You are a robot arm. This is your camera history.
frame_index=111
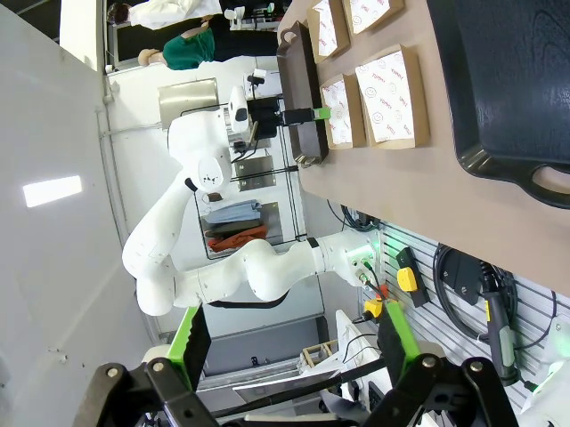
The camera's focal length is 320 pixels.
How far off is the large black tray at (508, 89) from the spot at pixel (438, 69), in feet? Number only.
0.4

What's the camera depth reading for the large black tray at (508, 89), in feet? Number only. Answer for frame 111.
0.8

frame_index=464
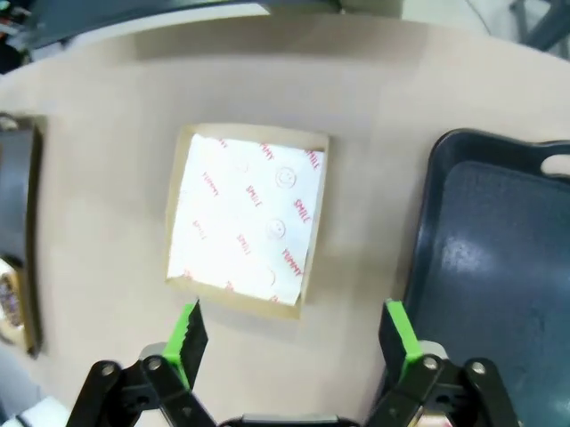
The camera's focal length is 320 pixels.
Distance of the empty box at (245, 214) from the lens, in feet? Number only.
0.9

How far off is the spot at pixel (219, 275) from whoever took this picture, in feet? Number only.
1.0

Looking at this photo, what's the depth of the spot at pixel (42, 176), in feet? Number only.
1.2

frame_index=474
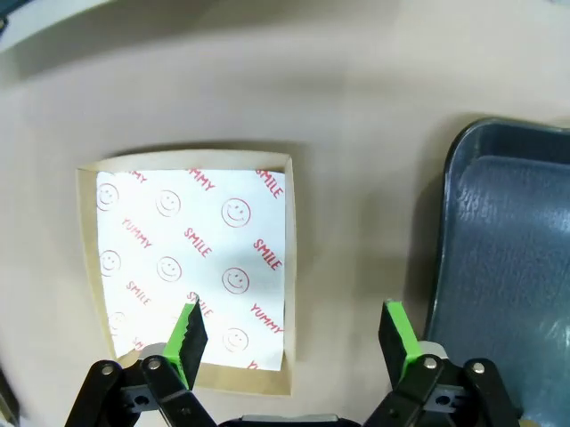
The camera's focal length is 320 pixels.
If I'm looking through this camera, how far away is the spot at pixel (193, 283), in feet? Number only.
0.7

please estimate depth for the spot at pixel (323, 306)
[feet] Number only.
0.6

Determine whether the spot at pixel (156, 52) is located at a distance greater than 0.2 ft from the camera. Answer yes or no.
Yes.

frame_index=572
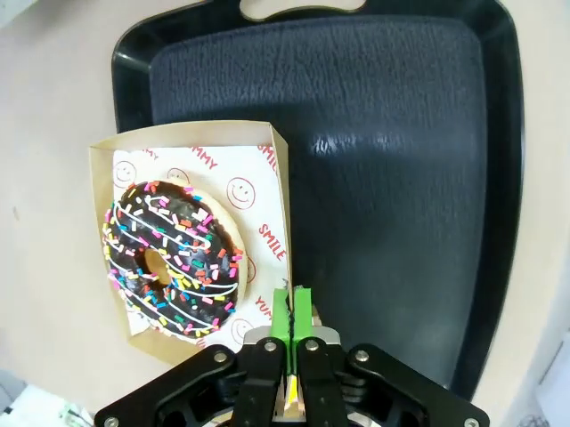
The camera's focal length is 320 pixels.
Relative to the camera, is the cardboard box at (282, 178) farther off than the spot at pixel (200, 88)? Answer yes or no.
No.

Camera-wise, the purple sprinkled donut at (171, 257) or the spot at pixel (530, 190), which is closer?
purple sprinkled donut at (171, 257)

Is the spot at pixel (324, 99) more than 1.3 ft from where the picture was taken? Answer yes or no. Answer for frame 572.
No.

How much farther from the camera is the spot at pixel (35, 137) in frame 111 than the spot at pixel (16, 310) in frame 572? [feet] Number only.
5.9

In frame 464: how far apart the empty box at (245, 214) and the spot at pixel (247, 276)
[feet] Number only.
0.2

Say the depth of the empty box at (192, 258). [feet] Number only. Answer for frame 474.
0.7

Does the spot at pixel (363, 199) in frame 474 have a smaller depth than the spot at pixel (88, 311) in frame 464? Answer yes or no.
Yes.

